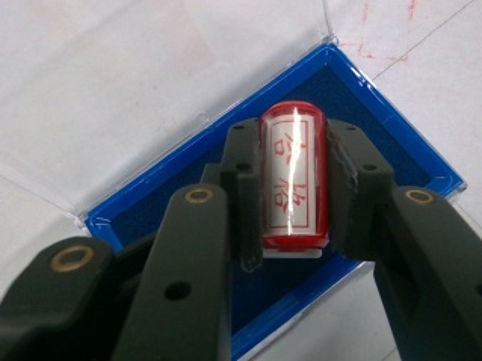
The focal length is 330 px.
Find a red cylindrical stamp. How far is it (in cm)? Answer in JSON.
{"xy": [292, 123], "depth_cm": 10.6}
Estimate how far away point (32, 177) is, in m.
0.162
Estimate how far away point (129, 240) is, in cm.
13.7
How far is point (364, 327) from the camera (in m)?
0.133
